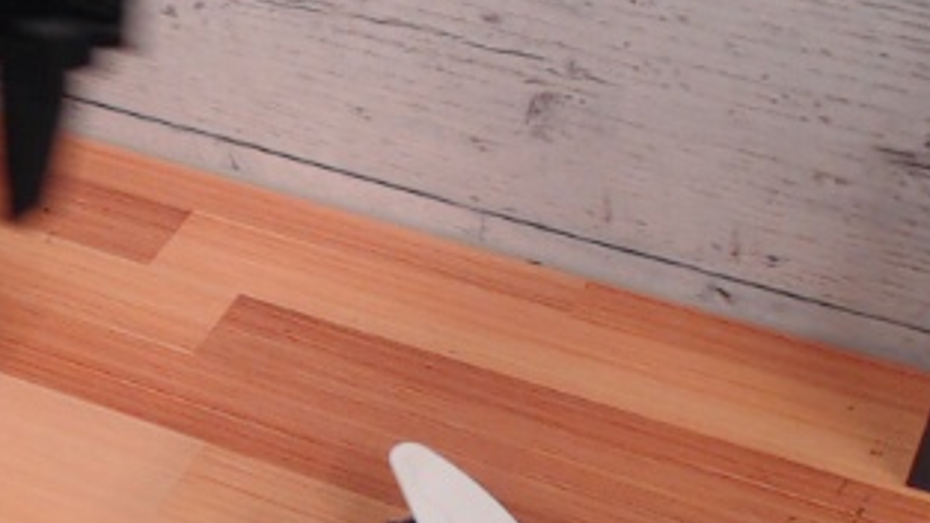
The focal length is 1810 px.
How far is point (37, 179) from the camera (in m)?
0.36
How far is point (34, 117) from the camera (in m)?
0.35
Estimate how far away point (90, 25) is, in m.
0.35
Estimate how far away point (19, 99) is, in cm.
34.8
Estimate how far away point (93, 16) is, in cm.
34.6
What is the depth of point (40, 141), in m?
0.36
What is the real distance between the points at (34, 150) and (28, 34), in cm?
2.8
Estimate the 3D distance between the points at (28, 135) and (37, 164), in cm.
0.8
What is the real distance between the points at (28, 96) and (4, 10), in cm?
1.7
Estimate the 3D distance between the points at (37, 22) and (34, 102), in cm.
1.7
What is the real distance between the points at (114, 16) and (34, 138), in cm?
2.9
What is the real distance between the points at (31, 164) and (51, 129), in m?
0.01
